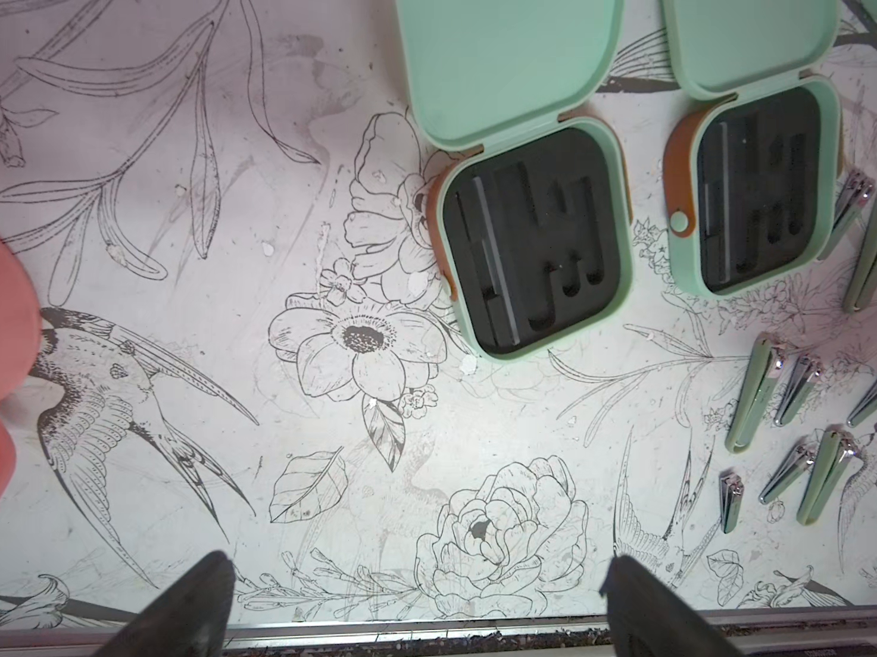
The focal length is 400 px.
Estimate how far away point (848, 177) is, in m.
0.279
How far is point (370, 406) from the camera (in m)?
0.239
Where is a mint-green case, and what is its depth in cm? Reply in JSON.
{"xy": [507, 63], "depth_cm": 18.2}
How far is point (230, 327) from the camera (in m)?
0.210
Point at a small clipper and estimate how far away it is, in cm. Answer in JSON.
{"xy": [765, 365], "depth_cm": 30.1}
